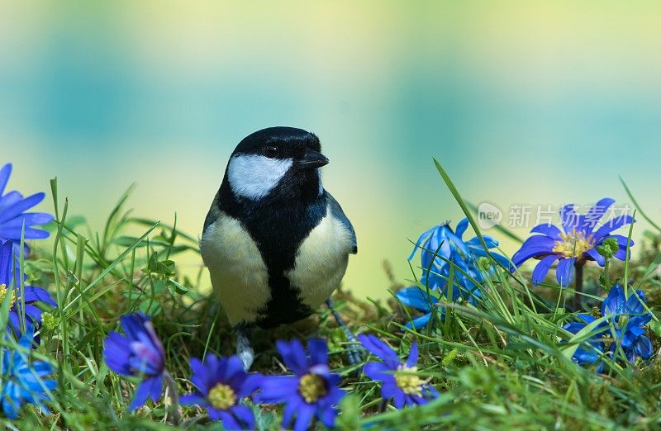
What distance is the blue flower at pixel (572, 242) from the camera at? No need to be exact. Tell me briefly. Somewhere near 16 inches.
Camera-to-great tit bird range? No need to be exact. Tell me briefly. The great tit bird sits about 16 inches away.
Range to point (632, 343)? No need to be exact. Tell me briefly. It's 14 inches away.
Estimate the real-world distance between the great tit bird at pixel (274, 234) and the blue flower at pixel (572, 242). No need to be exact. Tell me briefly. Around 4 inches, point to point.
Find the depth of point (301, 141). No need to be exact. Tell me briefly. 16 inches.
